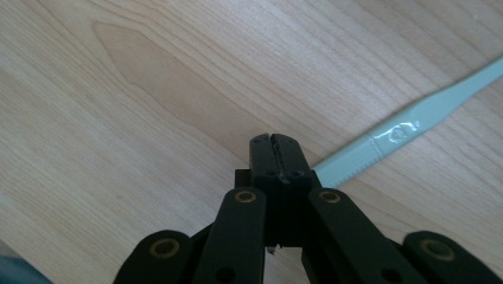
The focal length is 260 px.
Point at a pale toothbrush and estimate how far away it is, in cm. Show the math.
Location: (408, 127)
Edge pixels: (405, 109), (421, 134)
Size in pixels = sqrt((421 - 405)^2 + (134 - 109)^2) = 30 px
Real size ≈ 1.2 cm
Depth = focal length * real size / size in pixels = 260 * 1.2 / 30 = 10.4 cm
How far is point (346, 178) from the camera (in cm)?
11.0
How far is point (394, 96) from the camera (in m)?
0.108
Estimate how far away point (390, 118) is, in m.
0.107
